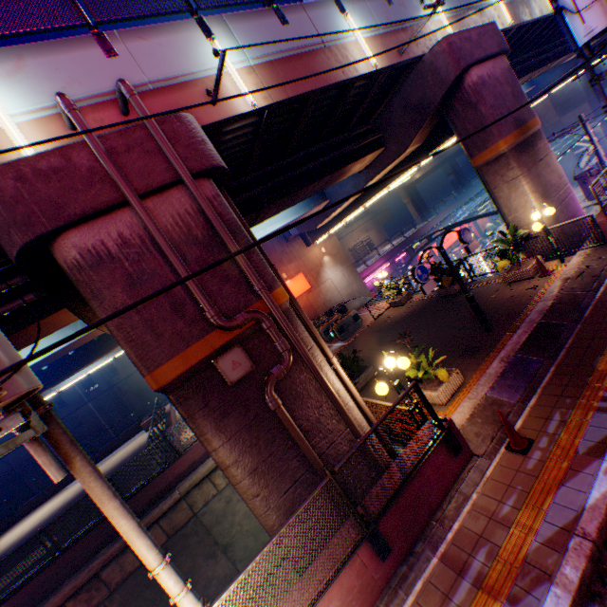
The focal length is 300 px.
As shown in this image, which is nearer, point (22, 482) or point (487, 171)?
point (487, 171)

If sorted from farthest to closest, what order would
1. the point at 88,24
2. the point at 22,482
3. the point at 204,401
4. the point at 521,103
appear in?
the point at 22,482 > the point at 521,103 > the point at 88,24 > the point at 204,401

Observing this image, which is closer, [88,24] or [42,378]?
[88,24]

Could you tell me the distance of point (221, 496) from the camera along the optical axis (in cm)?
1377

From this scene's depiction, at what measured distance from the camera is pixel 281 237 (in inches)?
1030

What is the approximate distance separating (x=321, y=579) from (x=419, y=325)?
10615 mm

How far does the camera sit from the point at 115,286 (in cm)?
538

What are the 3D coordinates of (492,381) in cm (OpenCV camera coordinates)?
(471, 195, 755)

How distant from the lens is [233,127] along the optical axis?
865 cm

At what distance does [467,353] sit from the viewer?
9438 mm

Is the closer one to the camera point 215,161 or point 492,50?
point 215,161

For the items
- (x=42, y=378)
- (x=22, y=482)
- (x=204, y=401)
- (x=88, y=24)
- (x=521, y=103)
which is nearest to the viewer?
(x=204, y=401)

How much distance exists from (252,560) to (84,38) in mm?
10265

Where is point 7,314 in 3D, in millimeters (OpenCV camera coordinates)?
(-7751, 285, 7938)

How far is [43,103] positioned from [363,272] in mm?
30928

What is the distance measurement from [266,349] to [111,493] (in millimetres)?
3425

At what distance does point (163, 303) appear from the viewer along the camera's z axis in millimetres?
5652

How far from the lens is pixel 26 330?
8188mm

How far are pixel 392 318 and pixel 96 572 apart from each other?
16.7m

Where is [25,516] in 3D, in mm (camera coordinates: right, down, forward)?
(-24778, 18953, 27016)

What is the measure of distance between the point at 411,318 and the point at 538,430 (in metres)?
9.21

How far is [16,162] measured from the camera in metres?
5.00

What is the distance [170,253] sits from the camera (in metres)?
5.58
